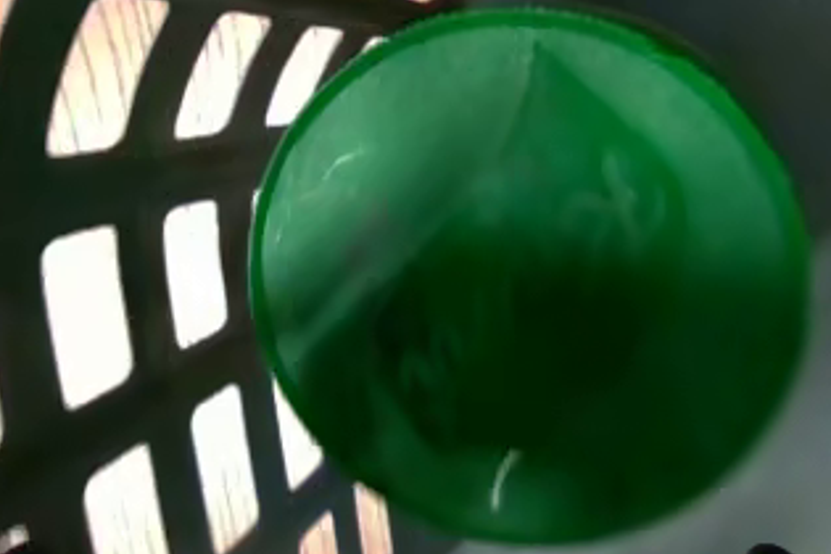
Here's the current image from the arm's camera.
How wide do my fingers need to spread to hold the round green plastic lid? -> 6.4 cm
